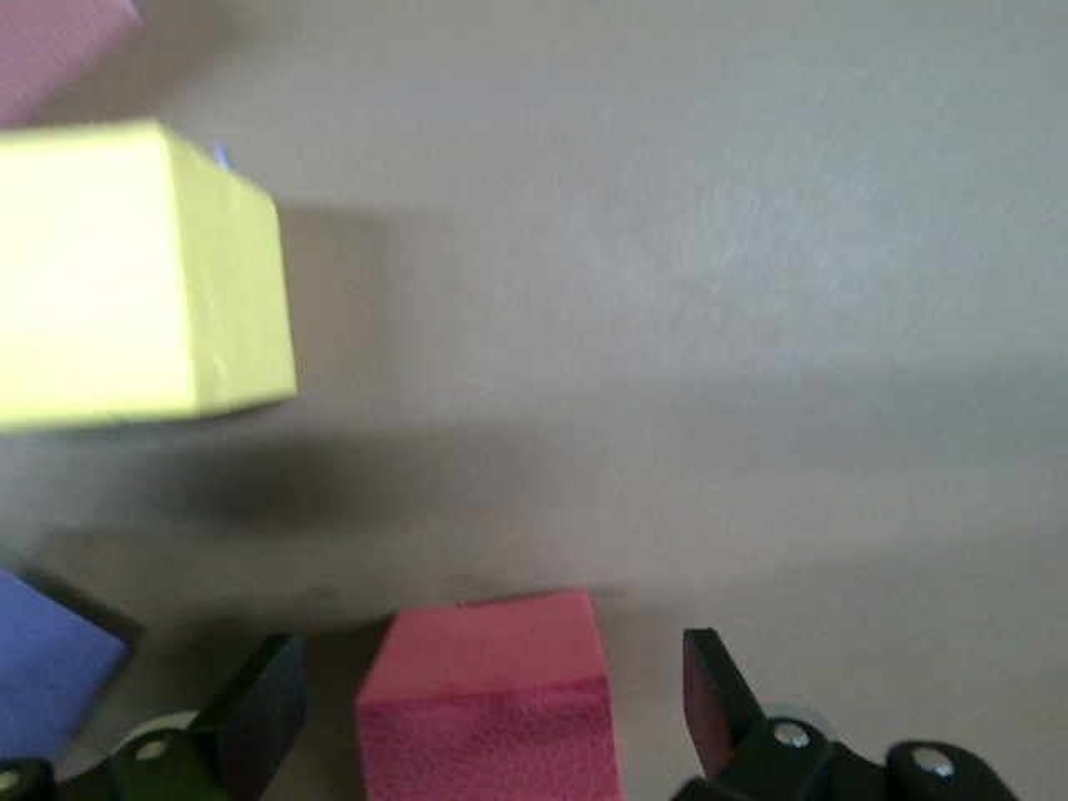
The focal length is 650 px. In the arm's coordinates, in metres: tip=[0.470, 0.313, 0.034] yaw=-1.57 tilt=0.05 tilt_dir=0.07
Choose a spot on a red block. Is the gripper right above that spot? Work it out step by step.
Red block: at (484, 695)
Spot straight below the gripper: (495, 638)
Error right in the image ≈ -0.001 m
Error up in the image ≈ -0.004 m
Image right, in the arm's axes = (cos(yaw), sin(yaw)) = (cos(-1.57), sin(-1.57)) = (0.001, -1.000)
Image up, in the arm's axes = (-sin(yaw), cos(yaw)) = (1.000, 0.001)
Move = error right * image right + error up * image up = -0.001 * (0.001, -1.000) + (-0.004) * (1.000, 0.001) = (-0.004, 0.001) m
Goal = tip + move = (0.470, 0.313) + (-0.004, 0.001) = (0.466, 0.314) m
Length of the move = sqrt((-0.004)^2 + 0.001^2) = 0.004 m
Lined up (within 0.02 m)? 0.004 < 0.02, so yes
